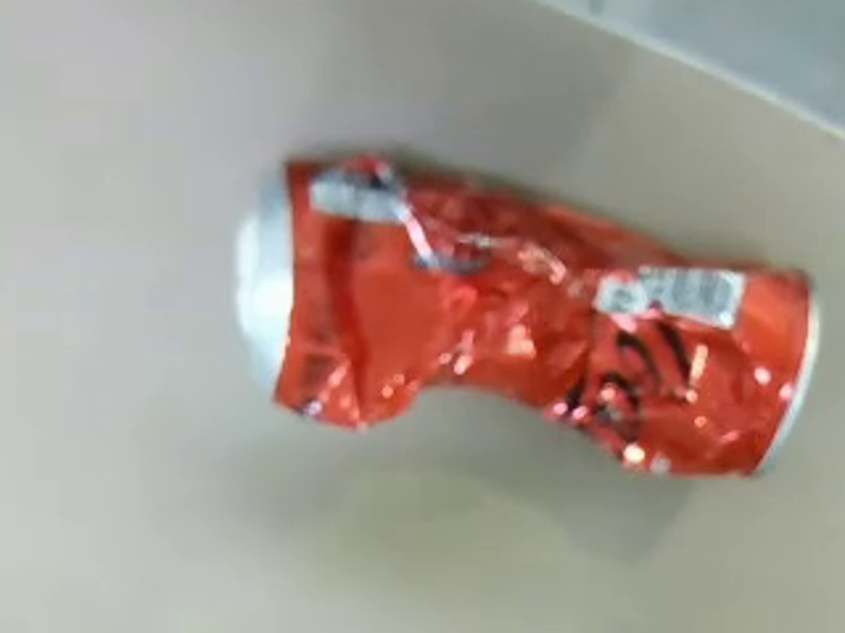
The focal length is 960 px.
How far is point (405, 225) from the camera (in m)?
0.19
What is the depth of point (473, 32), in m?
0.22
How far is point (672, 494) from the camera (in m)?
0.25
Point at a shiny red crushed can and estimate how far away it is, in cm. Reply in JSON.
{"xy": [534, 317], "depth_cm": 19.7}
